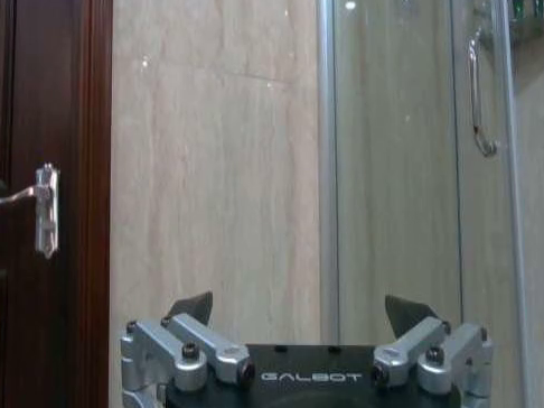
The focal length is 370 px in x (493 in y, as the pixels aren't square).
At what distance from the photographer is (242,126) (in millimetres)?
858

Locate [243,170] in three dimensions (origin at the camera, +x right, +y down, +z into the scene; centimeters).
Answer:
(-6.8, -5.9, 85.5)

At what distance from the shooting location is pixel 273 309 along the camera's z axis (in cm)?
87.5

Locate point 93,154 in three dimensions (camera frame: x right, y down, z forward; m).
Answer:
(-0.351, -0.074, 0.716)

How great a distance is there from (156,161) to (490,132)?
0.636 meters

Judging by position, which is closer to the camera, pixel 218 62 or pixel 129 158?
pixel 129 158

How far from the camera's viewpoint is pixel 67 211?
77.6 centimetres

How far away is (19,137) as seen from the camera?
2.464 ft

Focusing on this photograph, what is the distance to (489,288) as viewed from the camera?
57.1 centimetres

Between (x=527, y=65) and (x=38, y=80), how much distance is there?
1510 millimetres

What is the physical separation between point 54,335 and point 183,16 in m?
0.580

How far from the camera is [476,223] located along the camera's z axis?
0.587 metres

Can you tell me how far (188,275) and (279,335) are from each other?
250mm

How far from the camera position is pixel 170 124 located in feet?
2.596

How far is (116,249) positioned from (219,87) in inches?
13.60

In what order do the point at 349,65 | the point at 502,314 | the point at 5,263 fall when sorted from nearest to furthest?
1. the point at 502,314
2. the point at 5,263
3. the point at 349,65

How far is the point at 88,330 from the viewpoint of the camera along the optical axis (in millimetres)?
705

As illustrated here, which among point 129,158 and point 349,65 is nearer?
point 129,158

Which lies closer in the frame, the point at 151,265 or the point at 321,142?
the point at 151,265

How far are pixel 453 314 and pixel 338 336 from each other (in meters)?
0.342

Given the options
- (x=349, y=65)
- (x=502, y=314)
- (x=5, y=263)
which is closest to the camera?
(x=502, y=314)

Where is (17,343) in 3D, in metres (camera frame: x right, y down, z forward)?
(-0.511, 0.209, 0.743)

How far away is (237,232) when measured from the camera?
0.844 meters
